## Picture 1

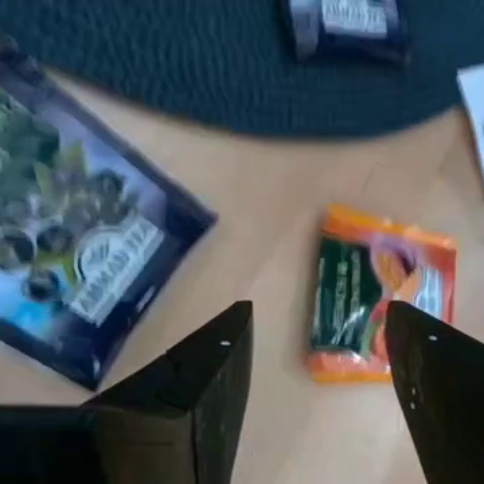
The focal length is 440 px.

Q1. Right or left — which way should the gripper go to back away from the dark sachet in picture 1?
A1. right

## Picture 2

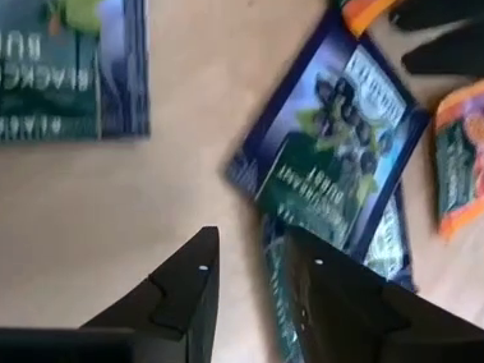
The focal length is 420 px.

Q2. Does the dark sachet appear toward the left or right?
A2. right

